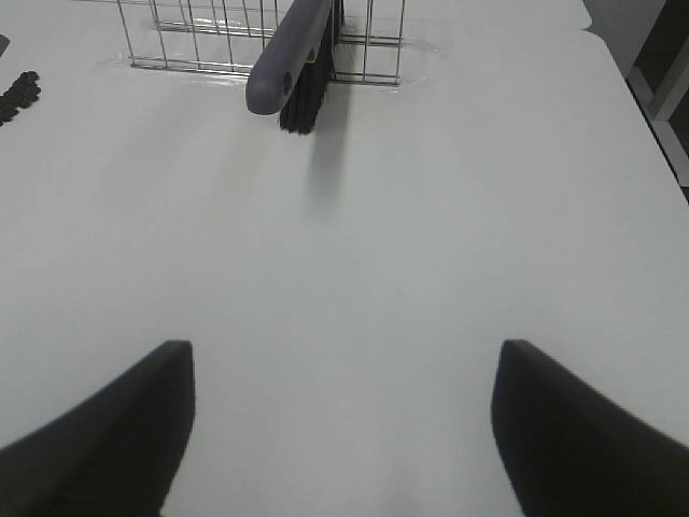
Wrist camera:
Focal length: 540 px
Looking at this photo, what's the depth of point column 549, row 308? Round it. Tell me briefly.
Estimated at 41 centimetres.
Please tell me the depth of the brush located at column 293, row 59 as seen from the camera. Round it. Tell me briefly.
The depth is 39 centimetres.
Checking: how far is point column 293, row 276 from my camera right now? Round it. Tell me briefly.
I'd estimate 42 centimetres.
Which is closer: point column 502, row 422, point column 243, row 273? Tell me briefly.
Point column 502, row 422, by the look of it.
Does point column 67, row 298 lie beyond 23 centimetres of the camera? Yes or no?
Yes.
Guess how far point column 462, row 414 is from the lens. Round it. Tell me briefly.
Estimated at 35 centimetres.
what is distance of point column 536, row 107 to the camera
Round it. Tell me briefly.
I'd estimate 58 centimetres.
